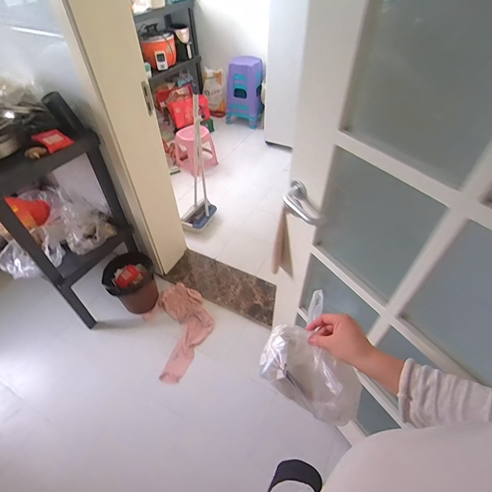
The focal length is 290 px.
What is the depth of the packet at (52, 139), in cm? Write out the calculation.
Edge pixels: (31, 137), (73, 142)
Physical span ≈ 16.0 cm
Span in the image = √((73 − 31)² + (142 − 137)²) = 42 px
Distance = focal length × physical span / span in the image = 290 × 16.0 / 42 = 110.5 cm
